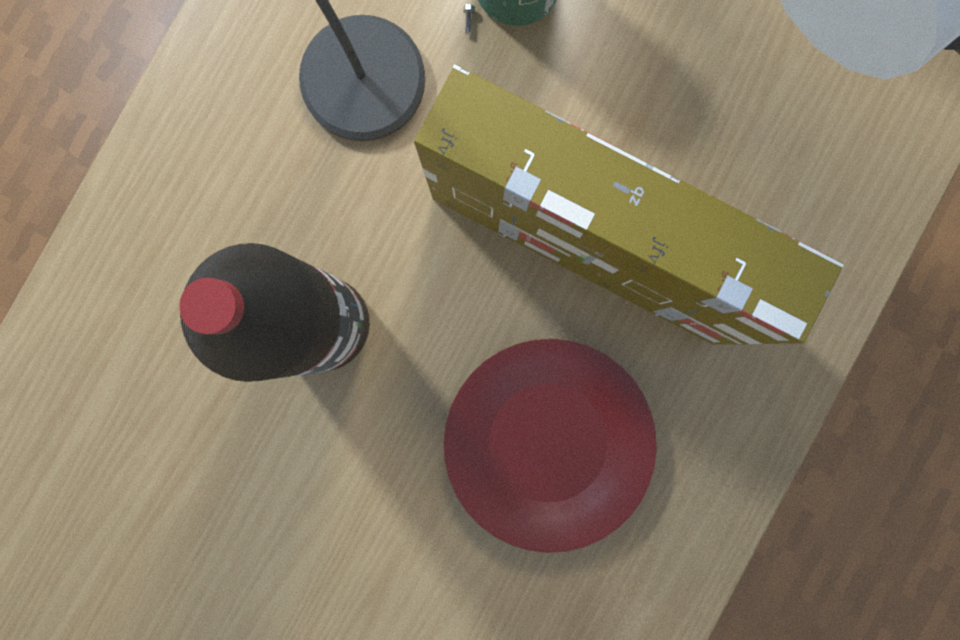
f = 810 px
How far is the bottle at (x=270, y=315) from where the picture was taken? [cm] Tell me briefly. Answer: Maybe 47.1 cm.
How far is the plate at (x=550, y=445) from where the picture was taken? [cm] Tell me briefly. Answer: Maybe 73.4 cm.
How far is the box at (x=618, y=219) from where the picture was taken? [cm] Tell me briefly. Answer: Maybe 53.3 cm.
How far is the surface at (x=598, y=604) from where the picture was taken? [cm] Tell me briefly. Answer: Maybe 73.3 cm.
